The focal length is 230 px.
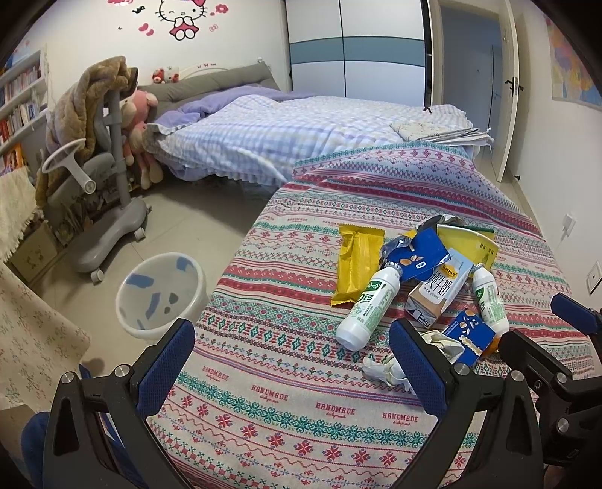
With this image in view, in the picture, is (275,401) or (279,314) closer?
(275,401)

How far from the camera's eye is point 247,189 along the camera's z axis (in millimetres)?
1232

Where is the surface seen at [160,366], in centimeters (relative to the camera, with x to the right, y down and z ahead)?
(-5.3, 4.4, 7.2)

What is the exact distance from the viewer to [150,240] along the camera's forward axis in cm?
106.3

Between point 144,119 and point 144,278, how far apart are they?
156.6cm

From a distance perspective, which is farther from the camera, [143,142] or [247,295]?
[143,142]

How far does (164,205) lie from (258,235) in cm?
122.1

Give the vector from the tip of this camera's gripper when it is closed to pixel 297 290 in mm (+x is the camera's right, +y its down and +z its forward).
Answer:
(5, 20, 210)

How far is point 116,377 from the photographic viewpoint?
0.186 feet

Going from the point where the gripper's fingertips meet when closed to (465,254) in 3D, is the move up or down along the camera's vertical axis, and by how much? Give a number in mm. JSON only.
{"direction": "up", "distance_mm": 34}

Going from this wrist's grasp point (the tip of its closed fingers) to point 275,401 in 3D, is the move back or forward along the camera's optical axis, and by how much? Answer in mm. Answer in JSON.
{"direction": "forward", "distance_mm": 88}

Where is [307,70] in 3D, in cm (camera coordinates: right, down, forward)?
(17.4, -237.2, 228.4)

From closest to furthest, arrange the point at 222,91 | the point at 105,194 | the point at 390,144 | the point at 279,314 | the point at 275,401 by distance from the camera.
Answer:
1. the point at 275,401
2. the point at 279,314
3. the point at 390,144
4. the point at 105,194
5. the point at 222,91

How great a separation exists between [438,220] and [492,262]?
13.6cm

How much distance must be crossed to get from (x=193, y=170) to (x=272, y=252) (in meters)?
1.045

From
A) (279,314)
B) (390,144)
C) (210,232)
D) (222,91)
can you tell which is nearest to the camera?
(279,314)

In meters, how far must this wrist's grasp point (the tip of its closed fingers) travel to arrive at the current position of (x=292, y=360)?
0.160

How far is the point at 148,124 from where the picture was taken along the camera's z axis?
114.9 centimetres

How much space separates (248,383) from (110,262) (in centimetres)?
118.6

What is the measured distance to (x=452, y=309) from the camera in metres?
0.276

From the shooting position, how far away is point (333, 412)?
0.205 metres

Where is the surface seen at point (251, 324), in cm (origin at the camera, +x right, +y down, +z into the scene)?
(-5.9, 9.6, 30.0)

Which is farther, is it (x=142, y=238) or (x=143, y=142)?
(x=143, y=142)

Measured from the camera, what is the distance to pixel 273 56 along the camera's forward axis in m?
2.125

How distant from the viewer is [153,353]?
0.075 metres

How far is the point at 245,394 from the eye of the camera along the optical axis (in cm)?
22.6

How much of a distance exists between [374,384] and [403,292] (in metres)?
0.148
